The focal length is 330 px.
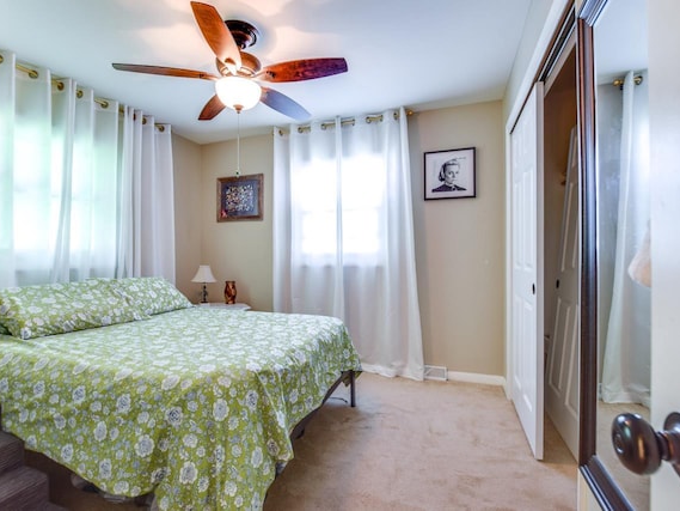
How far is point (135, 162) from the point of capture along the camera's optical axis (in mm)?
2992

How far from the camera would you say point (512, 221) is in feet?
8.47

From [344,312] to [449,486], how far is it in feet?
5.96

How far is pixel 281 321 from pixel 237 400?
1.12m

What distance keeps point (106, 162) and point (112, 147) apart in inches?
5.4

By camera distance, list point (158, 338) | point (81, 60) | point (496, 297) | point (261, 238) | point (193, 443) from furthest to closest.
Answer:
point (261, 238)
point (496, 297)
point (81, 60)
point (158, 338)
point (193, 443)

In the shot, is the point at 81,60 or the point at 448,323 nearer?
the point at 81,60

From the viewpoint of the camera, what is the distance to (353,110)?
3.19 m

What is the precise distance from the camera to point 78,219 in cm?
260

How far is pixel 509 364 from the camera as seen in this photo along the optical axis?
105 inches

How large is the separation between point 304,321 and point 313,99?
1916 mm

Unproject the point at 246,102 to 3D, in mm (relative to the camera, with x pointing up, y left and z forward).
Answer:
(884, 544, 1890)

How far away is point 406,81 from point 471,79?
19.6 inches

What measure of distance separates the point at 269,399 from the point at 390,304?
1959 millimetres

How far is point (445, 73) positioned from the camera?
8.40 ft

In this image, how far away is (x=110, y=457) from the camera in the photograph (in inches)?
48.8

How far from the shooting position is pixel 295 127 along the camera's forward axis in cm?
347

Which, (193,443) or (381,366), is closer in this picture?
(193,443)

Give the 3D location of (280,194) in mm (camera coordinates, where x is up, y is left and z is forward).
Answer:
(657, 655, 3547)

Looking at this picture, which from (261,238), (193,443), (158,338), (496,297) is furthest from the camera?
(261,238)

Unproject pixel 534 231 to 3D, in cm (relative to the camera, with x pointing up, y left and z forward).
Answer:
(13, -109, 192)

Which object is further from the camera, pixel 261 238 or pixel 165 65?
pixel 261 238

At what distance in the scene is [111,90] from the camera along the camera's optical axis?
2.66 metres
